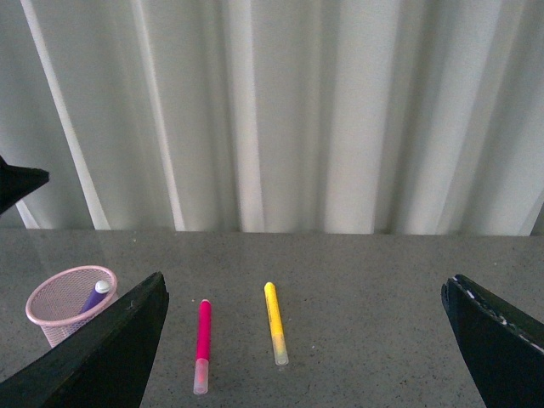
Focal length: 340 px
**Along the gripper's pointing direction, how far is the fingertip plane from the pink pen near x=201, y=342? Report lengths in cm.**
20.3 centimeters forward.

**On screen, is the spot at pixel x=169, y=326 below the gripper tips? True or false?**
True.

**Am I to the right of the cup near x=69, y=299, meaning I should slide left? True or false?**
True

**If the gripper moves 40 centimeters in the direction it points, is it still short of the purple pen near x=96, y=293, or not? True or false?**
False

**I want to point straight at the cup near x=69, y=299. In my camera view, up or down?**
Down from the camera's view.

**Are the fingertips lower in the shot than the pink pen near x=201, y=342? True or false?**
False.

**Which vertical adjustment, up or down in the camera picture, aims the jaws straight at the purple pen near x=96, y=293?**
Camera frame says down.

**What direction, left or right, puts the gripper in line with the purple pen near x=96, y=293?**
Left.

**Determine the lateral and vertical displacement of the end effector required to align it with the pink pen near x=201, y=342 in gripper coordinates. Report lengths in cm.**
Go 9.6 centimeters left and 28.4 centimeters down.

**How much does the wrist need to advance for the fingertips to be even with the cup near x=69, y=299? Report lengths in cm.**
Approx. 21.0 centimeters.

